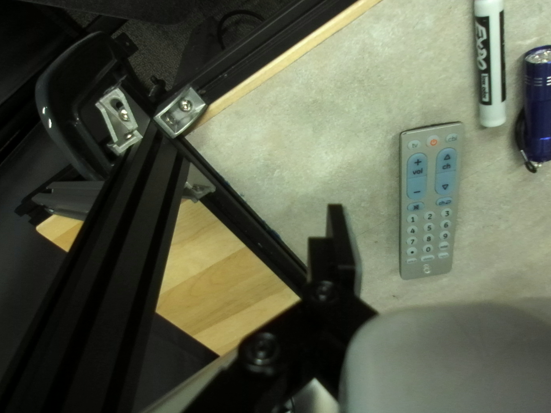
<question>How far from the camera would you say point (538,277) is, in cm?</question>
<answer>Maybe 43.5 centimeters.</answer>
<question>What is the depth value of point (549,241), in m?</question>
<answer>0.402 meters or so.</answer>
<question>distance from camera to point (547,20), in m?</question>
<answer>I'd say 0.274 meters.</answer>
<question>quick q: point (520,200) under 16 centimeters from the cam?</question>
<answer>No.</answer>
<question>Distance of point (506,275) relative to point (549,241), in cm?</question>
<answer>The distance is about 5.5 centimeters.</answer>
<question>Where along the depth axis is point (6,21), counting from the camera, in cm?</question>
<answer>Close to 86.1 centimeters.</answer>
